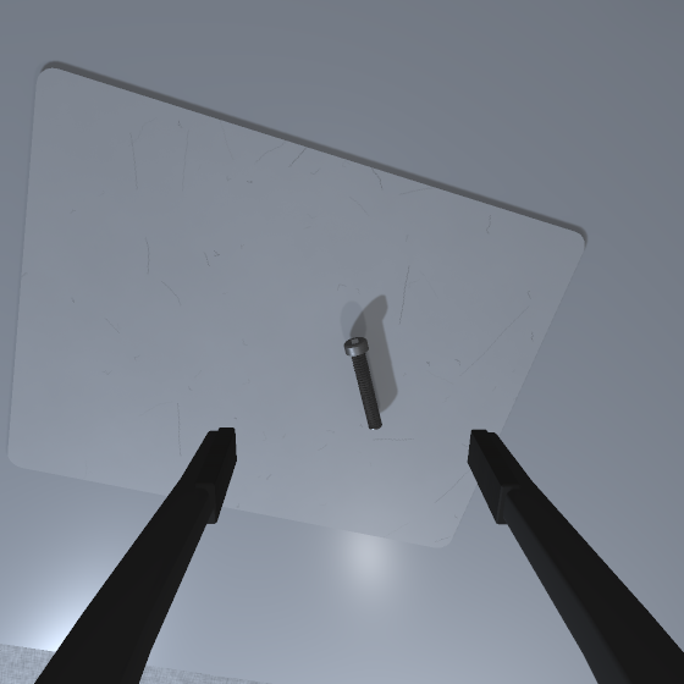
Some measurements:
Distance (the bolt at (364, 380), the spot at pixel (50, 101)) - 287 mm
the spot at pixel (310, 677) depth beyond the spot at pixel (370, 187) - 176 mm
true distance the spot at pixel (652, 0) to the spot at pixel (246, 529) - 509 mm
range to the bolt at (364, 380) - 391 mm
the spot at pixel (370, 606) distance from lens - 498 mm
sensor-to-spot at pixel (666, 403) distance - 434 mm
